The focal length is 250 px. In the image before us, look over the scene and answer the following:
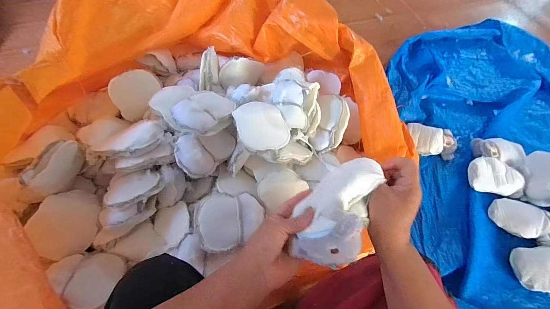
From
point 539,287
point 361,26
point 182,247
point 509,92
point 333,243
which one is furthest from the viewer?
point 361,26

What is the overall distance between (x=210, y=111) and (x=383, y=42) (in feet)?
3.496

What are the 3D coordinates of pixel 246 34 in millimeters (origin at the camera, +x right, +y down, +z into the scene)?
(-97, -411, 868)

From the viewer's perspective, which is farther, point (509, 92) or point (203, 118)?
point (509, 92)

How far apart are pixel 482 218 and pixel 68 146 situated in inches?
48.70

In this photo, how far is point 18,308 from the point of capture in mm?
483

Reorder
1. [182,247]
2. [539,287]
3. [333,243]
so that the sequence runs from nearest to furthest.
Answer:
[333,243], [182,247], [539,287]

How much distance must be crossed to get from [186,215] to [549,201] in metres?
1.095

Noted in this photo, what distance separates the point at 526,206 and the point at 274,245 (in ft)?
2.935

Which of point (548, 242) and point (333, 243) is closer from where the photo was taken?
point (333, 243)

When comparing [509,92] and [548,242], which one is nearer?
[548,242]

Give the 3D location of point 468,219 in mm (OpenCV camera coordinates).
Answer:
(609, 204, 798)

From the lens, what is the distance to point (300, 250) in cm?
33.3

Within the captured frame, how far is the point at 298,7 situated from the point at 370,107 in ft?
1.241

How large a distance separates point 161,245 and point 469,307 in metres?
0.808

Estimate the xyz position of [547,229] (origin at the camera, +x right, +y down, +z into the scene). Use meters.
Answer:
(0.809, 0.222, 0.751)

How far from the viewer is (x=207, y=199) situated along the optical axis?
643mm

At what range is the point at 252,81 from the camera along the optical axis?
0.894 m

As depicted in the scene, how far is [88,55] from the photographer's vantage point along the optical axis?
2.680 ft

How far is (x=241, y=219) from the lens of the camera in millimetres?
639

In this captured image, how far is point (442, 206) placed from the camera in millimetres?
832

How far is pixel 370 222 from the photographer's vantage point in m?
0.344

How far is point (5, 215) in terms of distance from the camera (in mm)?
490
